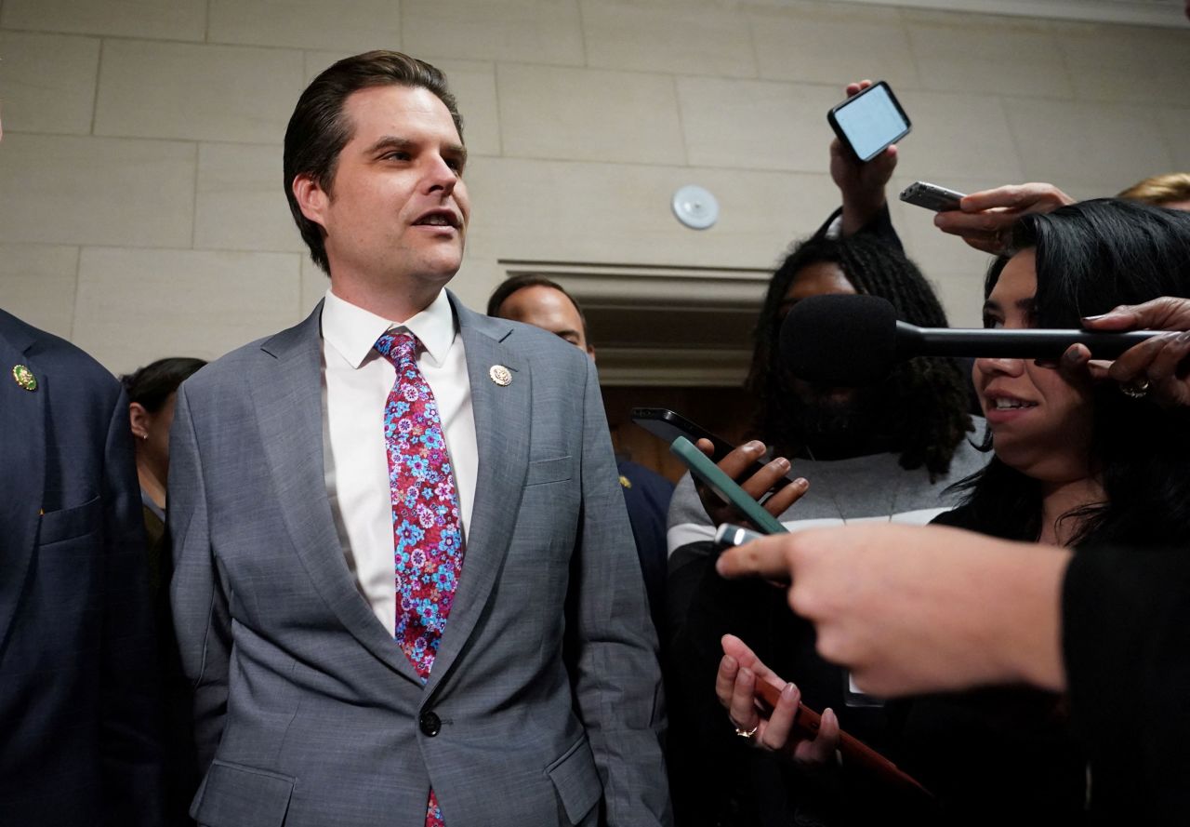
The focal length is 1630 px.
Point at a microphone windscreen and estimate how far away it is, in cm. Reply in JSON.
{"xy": [840, 340], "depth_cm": 122.5}
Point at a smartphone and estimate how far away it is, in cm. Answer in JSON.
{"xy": [694, 433], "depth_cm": 139.0}
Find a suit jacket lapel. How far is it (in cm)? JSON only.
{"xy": [491, 477], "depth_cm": 145.7}
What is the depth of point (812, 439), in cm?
183.4
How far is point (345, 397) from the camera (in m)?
1.53
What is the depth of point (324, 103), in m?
1.68
